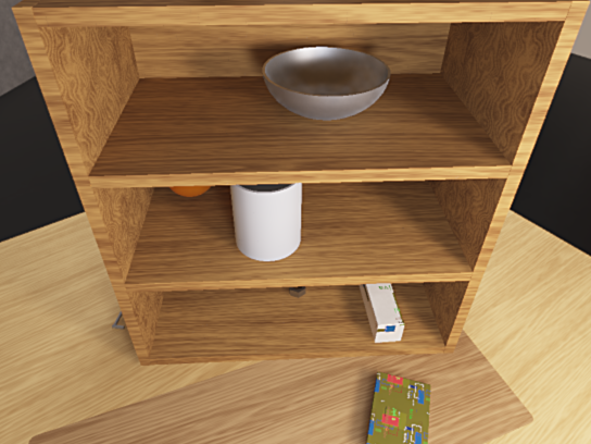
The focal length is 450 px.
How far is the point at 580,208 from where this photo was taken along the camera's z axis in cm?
246.5

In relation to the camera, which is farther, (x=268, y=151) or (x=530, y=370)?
(x=530, y=370)

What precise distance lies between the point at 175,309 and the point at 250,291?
4.79 inches

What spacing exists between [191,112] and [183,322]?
1.071 ft

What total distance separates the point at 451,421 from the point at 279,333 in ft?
0.85

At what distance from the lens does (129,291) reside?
0.56 m

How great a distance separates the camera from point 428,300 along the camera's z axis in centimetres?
73.5

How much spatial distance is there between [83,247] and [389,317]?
56.9 centimetres

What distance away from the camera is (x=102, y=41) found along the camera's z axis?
490 mm

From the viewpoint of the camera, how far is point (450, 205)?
2.069ft

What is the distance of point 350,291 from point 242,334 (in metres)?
0.19

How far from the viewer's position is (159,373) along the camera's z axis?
25.53 inches

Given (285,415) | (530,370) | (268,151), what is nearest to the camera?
(268,151)

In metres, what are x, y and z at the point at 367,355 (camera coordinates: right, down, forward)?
(0.106, 0.195, 0.673)

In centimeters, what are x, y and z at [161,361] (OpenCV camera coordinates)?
(-19.3, 20.0, 65.5)

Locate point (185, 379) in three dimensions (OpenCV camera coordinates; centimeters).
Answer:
(-15.5, 22.1, 64.3)

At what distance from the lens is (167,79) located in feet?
2.05

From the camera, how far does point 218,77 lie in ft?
2.07

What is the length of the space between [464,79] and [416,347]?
0.38 meters

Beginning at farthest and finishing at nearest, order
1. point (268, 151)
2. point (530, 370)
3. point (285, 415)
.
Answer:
point (530, 370) > point (285, 415) > point (268, 151)

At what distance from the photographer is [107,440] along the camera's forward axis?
1.895 ft
